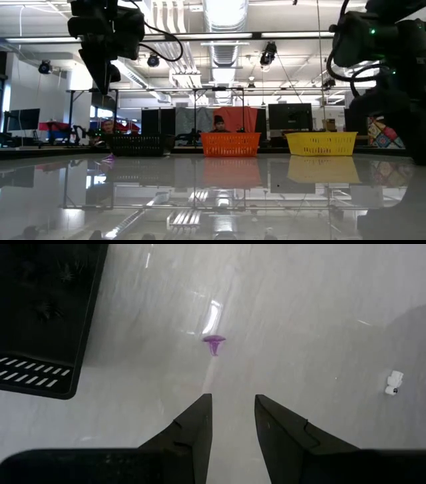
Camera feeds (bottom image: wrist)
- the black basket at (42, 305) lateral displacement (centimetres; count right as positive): -17
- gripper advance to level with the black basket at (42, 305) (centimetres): 10
